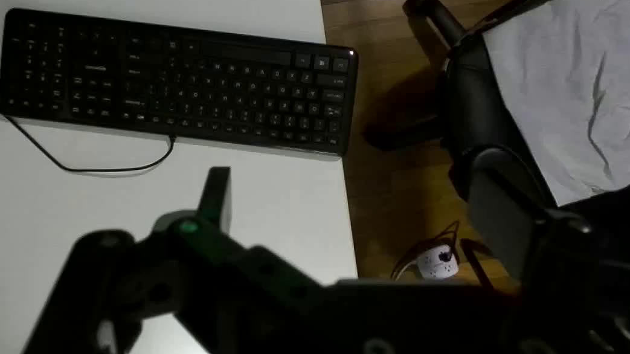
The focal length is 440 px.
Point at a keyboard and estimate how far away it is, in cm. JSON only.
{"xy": [164, 78], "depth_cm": 54.9}
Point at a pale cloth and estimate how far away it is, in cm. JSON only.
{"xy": [569, 82], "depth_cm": 77.1}
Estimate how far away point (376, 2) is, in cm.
123.0
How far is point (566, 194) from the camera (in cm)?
78.4
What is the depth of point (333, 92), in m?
0.535
